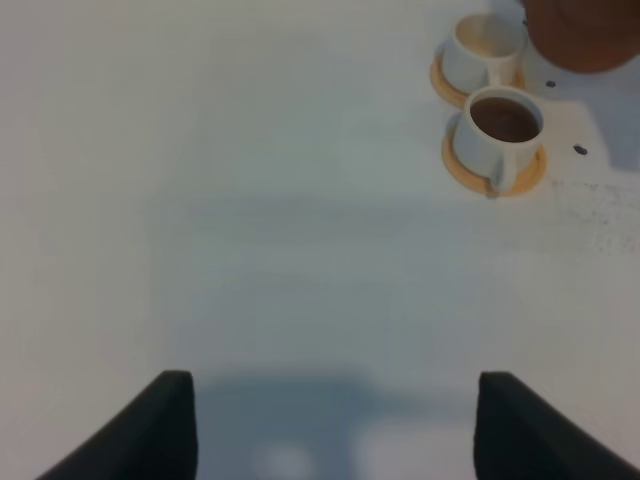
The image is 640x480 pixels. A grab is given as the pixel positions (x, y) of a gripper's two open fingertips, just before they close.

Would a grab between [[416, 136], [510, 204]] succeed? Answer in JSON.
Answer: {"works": false, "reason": "slips"}

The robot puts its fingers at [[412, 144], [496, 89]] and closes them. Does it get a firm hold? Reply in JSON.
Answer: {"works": false, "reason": "slips"}

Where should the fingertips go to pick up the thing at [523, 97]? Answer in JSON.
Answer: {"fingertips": [[440, 125], [547, 164]]}

